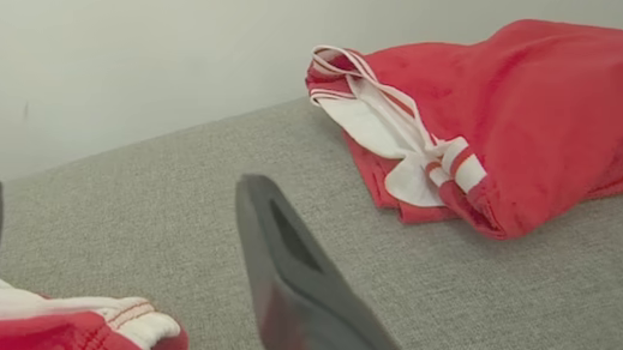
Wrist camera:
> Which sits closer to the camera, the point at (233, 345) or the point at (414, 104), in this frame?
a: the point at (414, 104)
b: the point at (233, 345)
b
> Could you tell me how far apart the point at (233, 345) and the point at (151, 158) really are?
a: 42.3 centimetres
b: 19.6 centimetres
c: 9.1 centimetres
b
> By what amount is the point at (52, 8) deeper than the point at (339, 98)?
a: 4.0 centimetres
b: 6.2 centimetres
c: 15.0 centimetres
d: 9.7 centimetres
c
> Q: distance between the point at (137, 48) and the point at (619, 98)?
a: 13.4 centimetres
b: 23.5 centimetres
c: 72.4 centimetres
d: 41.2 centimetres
d
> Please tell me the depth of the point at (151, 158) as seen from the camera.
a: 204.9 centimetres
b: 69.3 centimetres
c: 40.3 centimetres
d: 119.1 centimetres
c
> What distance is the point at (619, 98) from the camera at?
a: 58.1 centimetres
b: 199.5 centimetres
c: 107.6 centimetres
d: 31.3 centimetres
d
